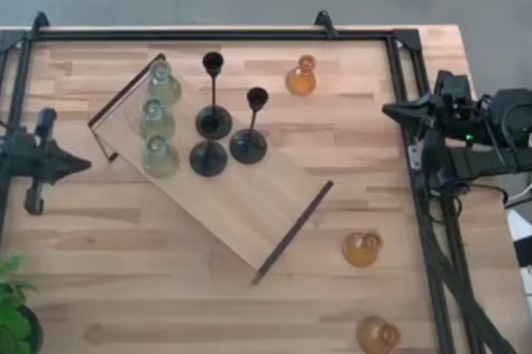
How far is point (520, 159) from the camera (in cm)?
90.7
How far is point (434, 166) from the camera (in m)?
0.76
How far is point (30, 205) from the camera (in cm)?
81.7
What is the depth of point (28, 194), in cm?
82.5
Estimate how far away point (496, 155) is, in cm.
91.7
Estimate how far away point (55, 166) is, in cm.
86.1
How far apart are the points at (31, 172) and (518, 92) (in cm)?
76.3
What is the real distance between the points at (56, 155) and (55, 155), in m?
0.003
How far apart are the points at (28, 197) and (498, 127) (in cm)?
73.1
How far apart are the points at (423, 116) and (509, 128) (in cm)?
12.0
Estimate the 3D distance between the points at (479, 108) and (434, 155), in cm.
11.6
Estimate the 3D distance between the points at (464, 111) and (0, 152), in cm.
74.4
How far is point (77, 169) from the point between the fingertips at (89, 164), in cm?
2.3
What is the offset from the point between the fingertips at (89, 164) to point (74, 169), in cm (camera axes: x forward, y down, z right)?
-0.9, 0.7, -2.6
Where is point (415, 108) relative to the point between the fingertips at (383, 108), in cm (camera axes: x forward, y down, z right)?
-2.3, 0.0, 4.6
